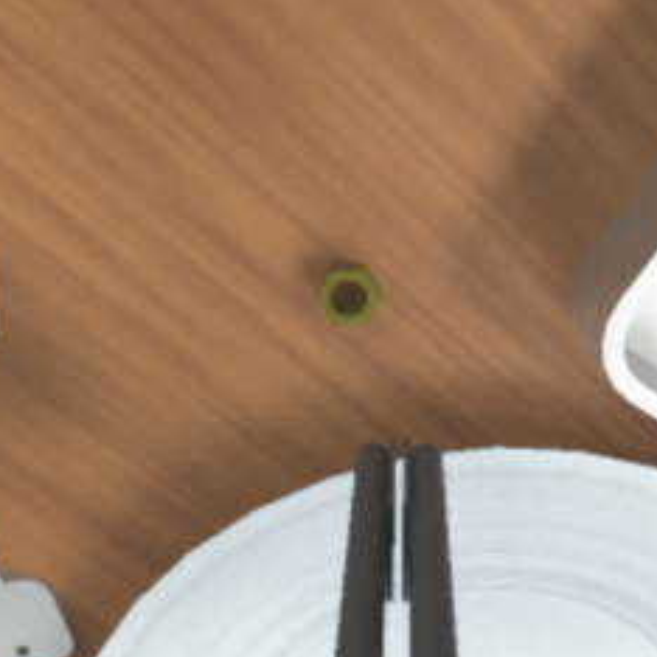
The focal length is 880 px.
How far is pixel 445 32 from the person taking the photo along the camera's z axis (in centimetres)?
18.4

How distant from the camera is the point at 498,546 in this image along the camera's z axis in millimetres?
220

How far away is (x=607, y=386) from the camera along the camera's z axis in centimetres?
21.3

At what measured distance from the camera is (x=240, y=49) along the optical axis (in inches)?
7.40

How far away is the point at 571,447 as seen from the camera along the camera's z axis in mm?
220

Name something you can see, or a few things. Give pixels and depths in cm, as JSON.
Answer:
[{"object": "nut", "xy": [341, 310], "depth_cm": 20.5}, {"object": "key", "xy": [7, 610], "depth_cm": 24.1}]

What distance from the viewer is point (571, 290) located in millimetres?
205

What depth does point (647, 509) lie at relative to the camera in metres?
0.21

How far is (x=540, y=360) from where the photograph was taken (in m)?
0.21
